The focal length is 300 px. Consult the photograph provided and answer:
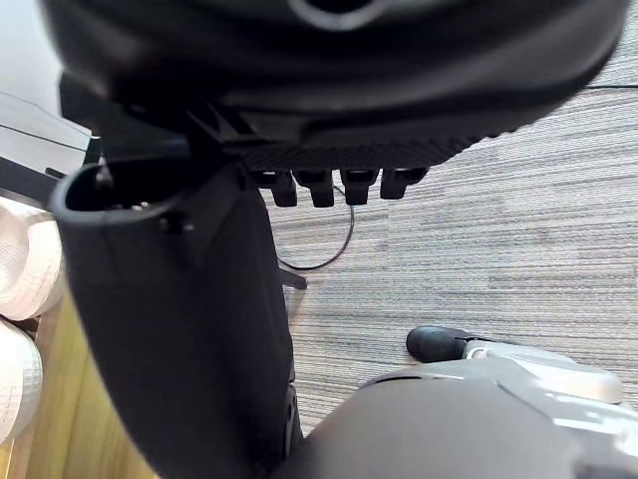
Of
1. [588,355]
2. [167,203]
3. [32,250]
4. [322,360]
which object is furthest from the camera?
[322,360]

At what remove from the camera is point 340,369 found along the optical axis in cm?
59.0

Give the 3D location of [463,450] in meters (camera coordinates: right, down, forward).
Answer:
(0.041, 0.061, 0.088)

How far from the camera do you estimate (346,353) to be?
23.38 inches

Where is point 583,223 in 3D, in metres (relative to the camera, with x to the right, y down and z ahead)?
(0.434, -0.035, 0.499)

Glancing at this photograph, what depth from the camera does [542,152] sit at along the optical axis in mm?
549

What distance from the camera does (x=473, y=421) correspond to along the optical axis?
0.096 metres

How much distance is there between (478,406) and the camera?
0.101 meters

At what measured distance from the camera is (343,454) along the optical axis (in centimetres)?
7.5

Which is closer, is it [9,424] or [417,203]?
[9,424]

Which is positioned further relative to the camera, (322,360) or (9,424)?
(322,360)

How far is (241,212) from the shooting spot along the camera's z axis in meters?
0.056

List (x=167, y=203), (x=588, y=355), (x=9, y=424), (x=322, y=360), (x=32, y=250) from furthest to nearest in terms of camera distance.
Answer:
1. (x=322, y=360)
2. (x=588, y=355)
3. (x=32, y=250)
4. (x=9, y=424)
5. (x=167, y=203)

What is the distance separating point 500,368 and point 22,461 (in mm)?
377

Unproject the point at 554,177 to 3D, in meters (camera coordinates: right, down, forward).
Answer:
(0.409, -0.119, 0.531)

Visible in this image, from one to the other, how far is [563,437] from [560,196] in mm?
554

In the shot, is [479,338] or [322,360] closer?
[479,338]

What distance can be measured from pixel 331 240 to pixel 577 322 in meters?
0.451

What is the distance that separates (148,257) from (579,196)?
0.662 metres

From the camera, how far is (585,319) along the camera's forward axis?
1.531ft

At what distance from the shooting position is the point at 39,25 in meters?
0.953

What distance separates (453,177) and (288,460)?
0.617 m

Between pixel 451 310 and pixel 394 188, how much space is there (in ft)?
1.625
